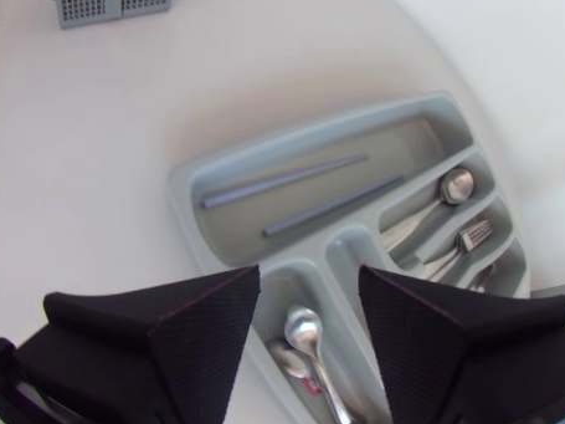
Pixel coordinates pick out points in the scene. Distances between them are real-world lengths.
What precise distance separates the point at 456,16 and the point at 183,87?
0.584 m

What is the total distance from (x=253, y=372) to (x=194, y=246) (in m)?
0.106

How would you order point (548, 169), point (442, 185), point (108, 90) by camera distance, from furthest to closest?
point (548, 169) → point (442, 185) → point (108, 90)

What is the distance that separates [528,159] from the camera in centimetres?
45.0

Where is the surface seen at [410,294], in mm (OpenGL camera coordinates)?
(35, -24, -71)

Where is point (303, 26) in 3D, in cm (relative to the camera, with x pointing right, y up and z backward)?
(2.3, 25.1, -32.5)

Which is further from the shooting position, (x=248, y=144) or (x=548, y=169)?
(x=548, y=169)

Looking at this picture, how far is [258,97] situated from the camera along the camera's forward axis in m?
0.263

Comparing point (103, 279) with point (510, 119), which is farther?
point (510, 119)

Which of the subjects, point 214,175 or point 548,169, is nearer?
point 214,175

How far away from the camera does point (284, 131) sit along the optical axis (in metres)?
0.209

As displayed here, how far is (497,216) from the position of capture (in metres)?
0.298

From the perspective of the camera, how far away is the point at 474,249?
298 millimetres

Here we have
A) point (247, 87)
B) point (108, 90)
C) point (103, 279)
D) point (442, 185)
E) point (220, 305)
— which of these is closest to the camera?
point (220, 305)

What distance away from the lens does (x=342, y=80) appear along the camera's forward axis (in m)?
0.315

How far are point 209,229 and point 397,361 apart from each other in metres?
0.166

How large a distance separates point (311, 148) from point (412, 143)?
15.9 centimetres

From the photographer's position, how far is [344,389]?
20.3 cm

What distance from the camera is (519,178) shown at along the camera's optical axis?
0.490 meters

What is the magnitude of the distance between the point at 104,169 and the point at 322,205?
190mm

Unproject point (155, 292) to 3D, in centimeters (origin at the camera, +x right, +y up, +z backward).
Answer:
(-3.8, -2.4, -7.6)

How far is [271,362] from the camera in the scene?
168 millimetres

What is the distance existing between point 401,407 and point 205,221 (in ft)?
0.587
